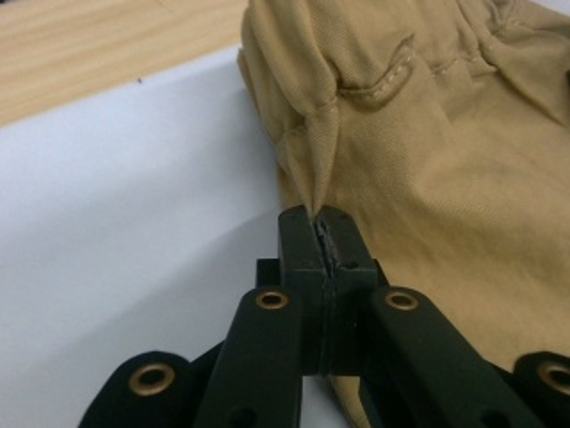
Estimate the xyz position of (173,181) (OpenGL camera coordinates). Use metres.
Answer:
(-0.036, 0.011, -0.125)

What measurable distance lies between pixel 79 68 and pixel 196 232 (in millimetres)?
110

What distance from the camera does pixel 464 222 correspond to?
98 millimetres

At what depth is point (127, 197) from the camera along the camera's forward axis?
0.120 meters

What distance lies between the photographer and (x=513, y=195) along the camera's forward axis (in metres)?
0.102

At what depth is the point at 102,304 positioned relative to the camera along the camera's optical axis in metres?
0.104

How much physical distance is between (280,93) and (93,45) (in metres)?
0.130

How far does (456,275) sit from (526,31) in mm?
84

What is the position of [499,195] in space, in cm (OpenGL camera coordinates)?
(5.6, 0.5, -10.1)

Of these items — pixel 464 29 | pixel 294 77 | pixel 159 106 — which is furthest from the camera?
pixel 159 106

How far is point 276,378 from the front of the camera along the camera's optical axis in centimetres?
5.2

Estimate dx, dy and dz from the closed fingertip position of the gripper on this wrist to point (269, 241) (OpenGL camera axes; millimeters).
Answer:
(-12, -1, -6)

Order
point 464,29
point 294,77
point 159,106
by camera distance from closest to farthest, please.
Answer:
point 294,77, point 464,29, point 159,106

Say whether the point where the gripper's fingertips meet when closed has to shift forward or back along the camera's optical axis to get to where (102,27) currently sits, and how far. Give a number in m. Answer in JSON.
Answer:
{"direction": "forward", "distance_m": 0.070}

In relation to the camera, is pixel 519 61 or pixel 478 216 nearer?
pixel 478 216

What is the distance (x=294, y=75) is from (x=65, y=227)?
0.080 meters

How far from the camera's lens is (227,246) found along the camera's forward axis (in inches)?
4.60

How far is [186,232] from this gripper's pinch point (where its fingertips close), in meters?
0.038

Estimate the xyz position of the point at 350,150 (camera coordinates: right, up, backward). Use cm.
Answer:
(1.6, 1.6, -9.6)

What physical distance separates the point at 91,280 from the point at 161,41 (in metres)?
0.128

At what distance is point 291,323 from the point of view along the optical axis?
62mm

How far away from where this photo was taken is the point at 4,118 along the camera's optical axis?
15.3 centimetres

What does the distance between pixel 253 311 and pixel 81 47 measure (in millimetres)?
171

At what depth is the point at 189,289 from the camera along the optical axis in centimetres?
10.9

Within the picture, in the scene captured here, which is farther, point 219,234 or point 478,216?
point 219,234

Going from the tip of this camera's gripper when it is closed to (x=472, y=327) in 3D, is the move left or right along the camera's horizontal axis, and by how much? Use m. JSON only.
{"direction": "right", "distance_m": 0.038}
